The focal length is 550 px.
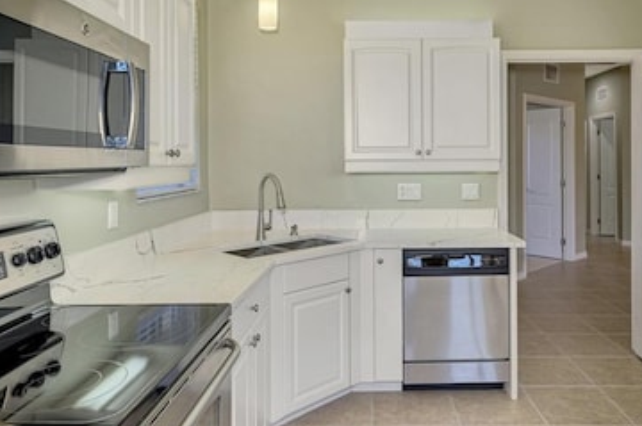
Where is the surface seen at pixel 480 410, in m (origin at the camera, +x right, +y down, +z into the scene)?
(0.86, 1.04, 3.04)

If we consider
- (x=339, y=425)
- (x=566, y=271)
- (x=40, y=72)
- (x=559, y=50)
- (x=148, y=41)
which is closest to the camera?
(x=40, y=72)

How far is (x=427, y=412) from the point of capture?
3.04m

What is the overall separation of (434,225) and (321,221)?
756 millimetres

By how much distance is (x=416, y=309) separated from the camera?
3184 millimetres

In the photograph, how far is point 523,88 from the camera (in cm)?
630

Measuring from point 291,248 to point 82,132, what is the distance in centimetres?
174

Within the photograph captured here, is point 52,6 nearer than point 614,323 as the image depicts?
Yes

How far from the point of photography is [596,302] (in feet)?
16.5

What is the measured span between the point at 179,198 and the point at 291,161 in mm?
860

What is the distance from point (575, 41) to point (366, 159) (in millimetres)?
1684

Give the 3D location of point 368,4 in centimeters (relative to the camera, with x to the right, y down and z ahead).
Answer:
(32, -141, 359)

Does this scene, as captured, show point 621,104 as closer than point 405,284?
No

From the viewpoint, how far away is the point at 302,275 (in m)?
2.84

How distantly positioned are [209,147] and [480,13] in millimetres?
2057

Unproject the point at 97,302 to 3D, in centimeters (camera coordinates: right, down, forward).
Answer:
(-75, 29, 198)

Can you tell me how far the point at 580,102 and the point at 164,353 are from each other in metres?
6.88

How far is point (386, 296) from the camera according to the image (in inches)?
126

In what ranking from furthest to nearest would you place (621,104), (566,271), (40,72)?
(621,104) > (566,271) > (40,72)

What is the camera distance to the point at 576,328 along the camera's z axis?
430 cm

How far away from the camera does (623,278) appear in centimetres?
597

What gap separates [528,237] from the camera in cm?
730

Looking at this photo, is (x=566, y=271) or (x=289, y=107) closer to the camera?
(x=289, y=107)
